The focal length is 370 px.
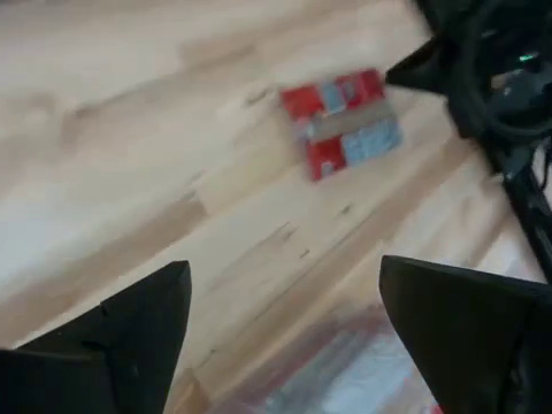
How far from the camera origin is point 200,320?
0.319 m

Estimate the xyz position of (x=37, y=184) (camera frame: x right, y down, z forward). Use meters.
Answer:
(-0.181, -0.017, 0.269)

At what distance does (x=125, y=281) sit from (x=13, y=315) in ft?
0.260

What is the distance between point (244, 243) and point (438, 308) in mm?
289

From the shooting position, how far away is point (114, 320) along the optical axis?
0.068m

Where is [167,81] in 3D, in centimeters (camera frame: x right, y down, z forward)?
(-10.4, -12.0, 34.8)

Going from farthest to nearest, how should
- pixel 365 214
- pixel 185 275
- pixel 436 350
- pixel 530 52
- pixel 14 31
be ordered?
pixel 365 214
pixel 530 52
pixel 14 31
pixel 185 275
pixel 436 350

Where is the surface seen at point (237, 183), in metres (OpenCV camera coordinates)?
(-0.039, -0.023, 0.369)

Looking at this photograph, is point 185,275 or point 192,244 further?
point 192,244

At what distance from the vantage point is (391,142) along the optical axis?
514mm

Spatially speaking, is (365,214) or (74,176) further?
(365,214)

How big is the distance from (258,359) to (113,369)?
30.2cm

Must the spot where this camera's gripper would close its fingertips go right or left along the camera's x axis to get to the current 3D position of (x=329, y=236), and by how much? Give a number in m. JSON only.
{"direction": "right", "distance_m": 0.056}

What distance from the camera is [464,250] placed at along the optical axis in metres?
0.557

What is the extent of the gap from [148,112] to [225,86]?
9.1 centimetres

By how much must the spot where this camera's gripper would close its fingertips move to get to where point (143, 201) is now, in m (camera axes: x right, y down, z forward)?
(-0.117, -0.025, 0.202)

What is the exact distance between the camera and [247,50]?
1.344ft

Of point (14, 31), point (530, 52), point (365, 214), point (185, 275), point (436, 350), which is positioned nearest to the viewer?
point (436, 350)

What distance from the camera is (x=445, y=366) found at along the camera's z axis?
78 millimetres

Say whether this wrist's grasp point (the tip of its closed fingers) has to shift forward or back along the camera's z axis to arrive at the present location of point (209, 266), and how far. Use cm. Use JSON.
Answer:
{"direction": "forward", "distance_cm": 22.5}

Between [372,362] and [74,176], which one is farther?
[372,362]

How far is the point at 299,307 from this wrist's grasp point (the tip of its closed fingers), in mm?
283

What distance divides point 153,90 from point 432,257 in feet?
1.343

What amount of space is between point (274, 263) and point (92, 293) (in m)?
0.170

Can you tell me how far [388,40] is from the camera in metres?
0.562

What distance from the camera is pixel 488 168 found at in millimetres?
651

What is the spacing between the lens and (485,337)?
6.6 cm
